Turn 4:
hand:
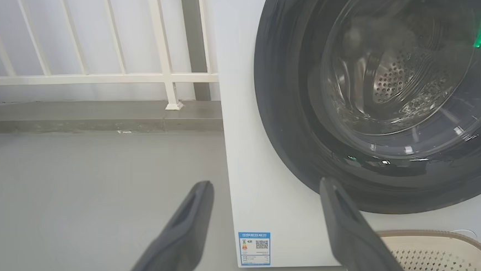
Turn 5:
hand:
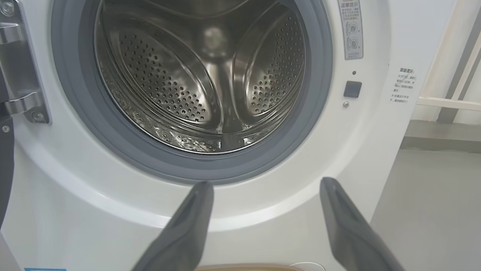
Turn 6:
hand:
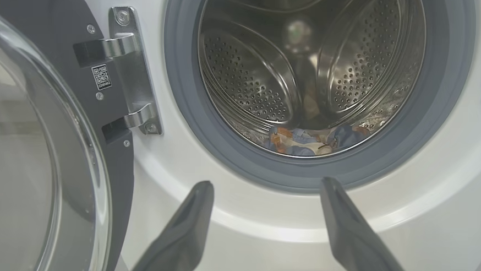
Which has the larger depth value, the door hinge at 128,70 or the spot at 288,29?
the spot at 288,29
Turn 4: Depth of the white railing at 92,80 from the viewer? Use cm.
around 137.5 cm
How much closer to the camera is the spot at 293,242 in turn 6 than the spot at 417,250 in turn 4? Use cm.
12.4 cm
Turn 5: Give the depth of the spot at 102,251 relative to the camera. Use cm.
around 43.9 cm
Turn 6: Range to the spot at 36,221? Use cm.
around 22.3 cm
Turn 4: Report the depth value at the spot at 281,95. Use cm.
around 38.7 cm
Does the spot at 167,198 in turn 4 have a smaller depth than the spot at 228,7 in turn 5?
no
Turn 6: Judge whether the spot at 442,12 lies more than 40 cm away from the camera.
no
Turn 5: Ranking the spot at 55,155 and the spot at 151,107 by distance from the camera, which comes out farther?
the spot at 151,107
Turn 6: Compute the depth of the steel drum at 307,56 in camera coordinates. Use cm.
around 61.3 cm
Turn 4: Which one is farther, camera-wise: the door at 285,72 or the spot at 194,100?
the spot at 194,100
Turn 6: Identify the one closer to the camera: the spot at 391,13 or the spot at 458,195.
the spot at 458,195
